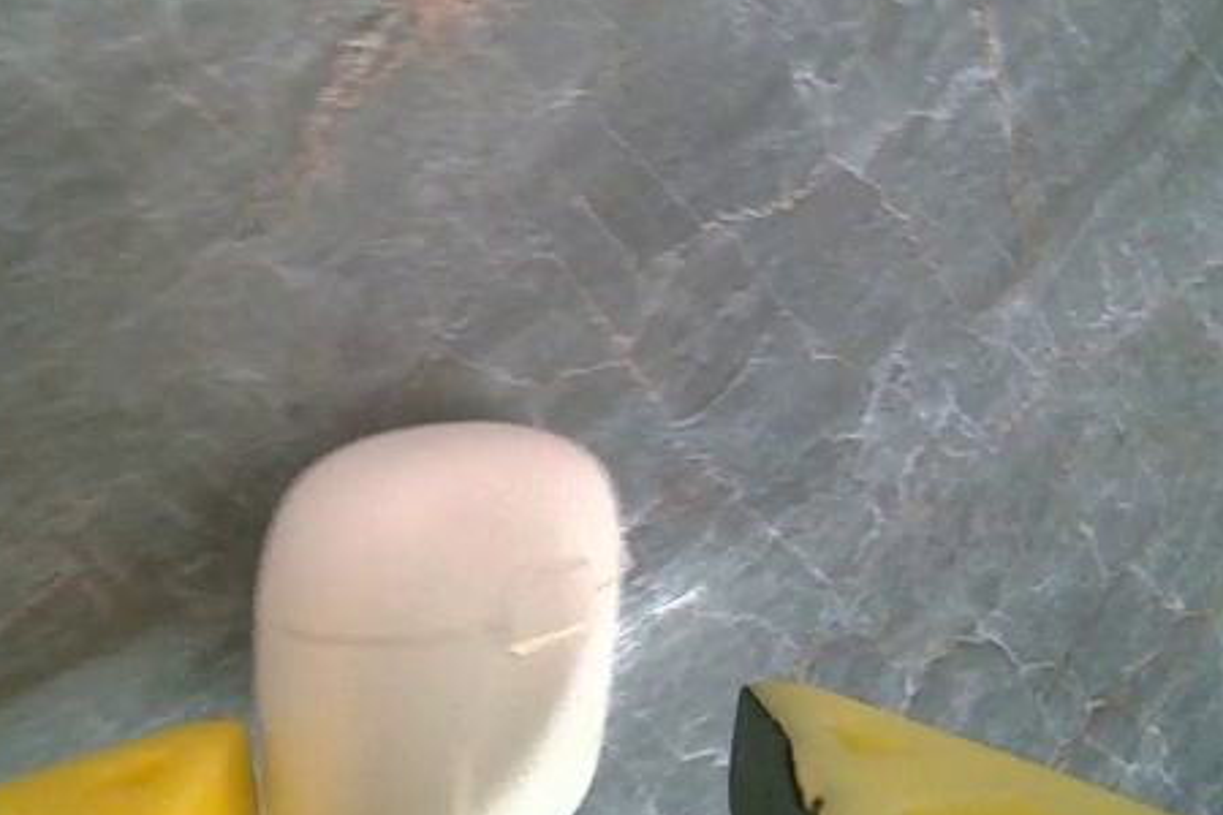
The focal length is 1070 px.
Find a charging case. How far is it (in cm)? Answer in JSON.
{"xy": [436, 658], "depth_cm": 9.4}
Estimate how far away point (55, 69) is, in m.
0.10
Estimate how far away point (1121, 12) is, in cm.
16.3
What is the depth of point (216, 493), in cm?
11.3
